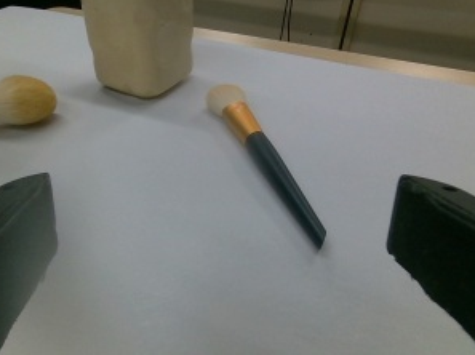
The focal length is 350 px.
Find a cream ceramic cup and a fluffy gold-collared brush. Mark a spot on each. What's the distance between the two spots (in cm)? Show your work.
Cream ceramic cup: pixel (136, 2), depth ≈ 27.2 cm
Fluffy gold-collared brush: pixel (226, 103), depth ≈ 29.4 cm
Difference in the image plane ≈ 10.5 cm
Depth difference = 29.4 − 27.2 = 2.2 cm
Total distance = √(difference in the image plane² + depth difference²) = √(10.5² + 2.2²) = 10.7 cm
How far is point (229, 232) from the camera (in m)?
0.203
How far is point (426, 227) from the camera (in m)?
0.078
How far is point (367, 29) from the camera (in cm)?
134.5
